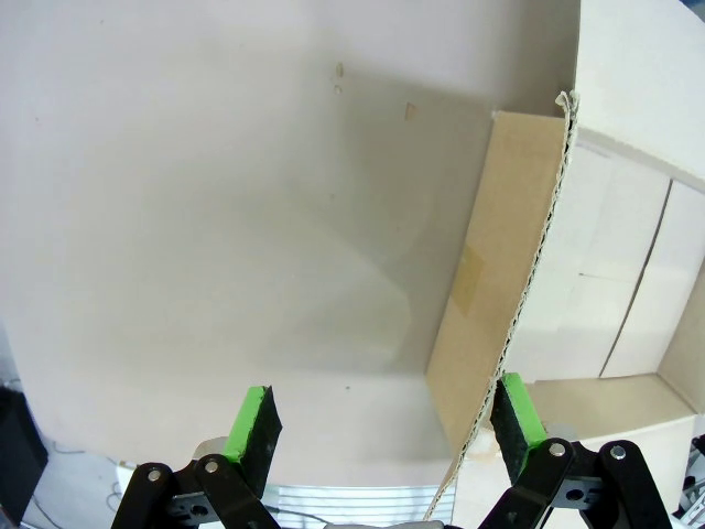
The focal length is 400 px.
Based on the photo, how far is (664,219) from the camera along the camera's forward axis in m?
0.326

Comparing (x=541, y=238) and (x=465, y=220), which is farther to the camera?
(x=465, y=220)

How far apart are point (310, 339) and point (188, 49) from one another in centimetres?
25.2

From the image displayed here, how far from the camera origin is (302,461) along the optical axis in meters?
0.398

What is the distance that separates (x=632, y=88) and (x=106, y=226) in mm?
389

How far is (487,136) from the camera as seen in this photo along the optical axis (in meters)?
0.284

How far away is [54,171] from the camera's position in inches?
10.06

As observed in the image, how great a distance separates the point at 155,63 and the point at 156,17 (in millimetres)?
36

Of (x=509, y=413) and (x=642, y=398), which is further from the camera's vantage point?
(x=642, y=398)

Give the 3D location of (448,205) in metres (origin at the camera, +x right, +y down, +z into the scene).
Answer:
(0.075, -0.051, 0.303)

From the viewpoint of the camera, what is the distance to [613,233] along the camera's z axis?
327 mm

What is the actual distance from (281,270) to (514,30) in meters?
0.265

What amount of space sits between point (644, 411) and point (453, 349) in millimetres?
266

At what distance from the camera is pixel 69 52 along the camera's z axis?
220mm

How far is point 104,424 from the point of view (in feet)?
1.179

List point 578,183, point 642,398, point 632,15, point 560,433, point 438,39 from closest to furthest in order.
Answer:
1. point 560,433
2. point 632,15
3. point 438,39
4. point 578,183
5. point 642,398

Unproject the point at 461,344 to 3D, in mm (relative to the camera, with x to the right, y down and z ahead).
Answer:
(82, 56, 292)

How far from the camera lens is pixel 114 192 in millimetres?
270

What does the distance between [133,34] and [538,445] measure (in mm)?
332

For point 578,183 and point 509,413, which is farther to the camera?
point 578,183

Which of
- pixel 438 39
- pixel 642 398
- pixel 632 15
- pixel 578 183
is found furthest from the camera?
pixel 642 398

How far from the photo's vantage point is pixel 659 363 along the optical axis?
16.08 inches

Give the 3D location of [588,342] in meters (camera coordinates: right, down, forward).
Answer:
(0.254, 0.077, 0.374)
